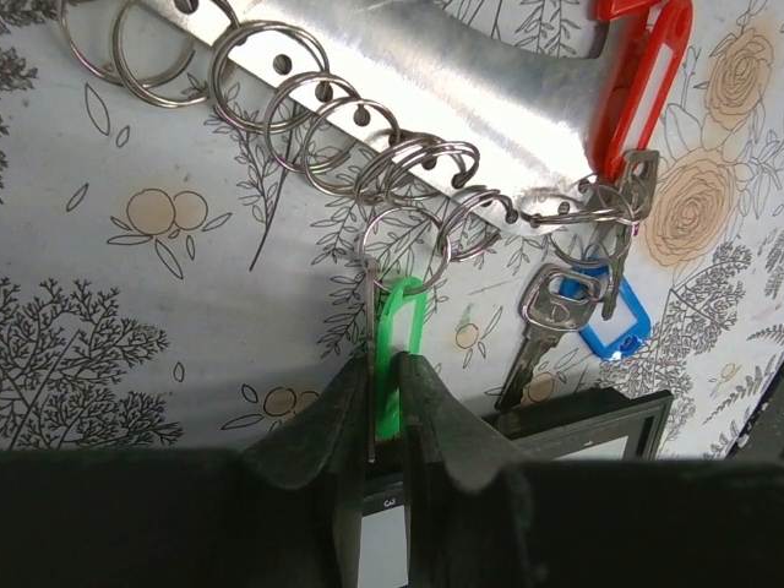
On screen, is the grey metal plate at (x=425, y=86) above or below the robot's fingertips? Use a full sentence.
In the 2D image, the grey metal plate at (x=425, y=86) is above the robot's fingertips.
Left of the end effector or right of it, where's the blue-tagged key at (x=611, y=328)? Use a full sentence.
To reach the blue-tagged key at (x=611, y=328), the hand has to go right.
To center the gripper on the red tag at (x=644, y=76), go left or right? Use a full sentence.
With the gripper as reference, the red tag at (x=644, y=76) sits to the right.
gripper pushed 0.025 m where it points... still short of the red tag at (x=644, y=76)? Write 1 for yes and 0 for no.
1
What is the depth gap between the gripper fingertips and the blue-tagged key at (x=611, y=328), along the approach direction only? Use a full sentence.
The forward offset of the blue-tagged key at (x=611, y=328) from the gripper's fingertips along the approach axis is 0.028 m.
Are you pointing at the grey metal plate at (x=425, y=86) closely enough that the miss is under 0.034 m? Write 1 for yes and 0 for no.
0
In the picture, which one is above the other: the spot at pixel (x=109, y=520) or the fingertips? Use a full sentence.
In the picture, the fingertips are above the spot at pixel (x=109, y=520).
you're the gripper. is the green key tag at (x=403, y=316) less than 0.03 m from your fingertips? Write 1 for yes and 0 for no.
1
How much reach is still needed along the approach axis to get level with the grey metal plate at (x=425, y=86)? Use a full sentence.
The gripper's remaining advance to be level with the grey metal plate at (x=425, y=86) is 0.036 m.
